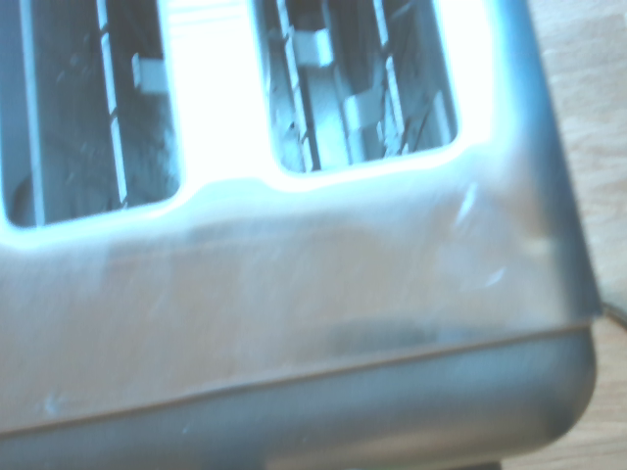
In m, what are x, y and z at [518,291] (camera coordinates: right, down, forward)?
(0.038, 0.012, 0.112)

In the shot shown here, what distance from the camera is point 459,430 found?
0.116 meters

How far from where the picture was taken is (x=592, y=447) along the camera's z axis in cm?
26.6

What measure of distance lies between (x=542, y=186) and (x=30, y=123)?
11.4 centimetres

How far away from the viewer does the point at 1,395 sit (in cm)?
11.1

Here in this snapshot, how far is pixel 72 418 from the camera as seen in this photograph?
110 millimetres

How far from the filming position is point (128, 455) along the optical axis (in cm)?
11.4

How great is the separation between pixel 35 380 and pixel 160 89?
0.387ft

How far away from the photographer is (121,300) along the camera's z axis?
4.43 inches

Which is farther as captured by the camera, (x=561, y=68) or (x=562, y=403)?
(x=561, y=68)

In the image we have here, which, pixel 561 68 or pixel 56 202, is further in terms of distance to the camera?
pixel 561 68

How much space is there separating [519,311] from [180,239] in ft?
0.214

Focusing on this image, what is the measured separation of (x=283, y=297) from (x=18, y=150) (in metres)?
0.069

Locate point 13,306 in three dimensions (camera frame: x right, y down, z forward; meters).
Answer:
(-0.057, 0.015, 0.113)

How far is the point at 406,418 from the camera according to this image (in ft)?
0.374

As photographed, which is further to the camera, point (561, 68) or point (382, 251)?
point (561, 68)

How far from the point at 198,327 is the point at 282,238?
2.3 centimetres

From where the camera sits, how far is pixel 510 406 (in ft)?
0.378

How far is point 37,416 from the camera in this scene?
0.110 meters

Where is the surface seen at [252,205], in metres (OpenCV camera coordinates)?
(-0.012, -0.005, 0.114)
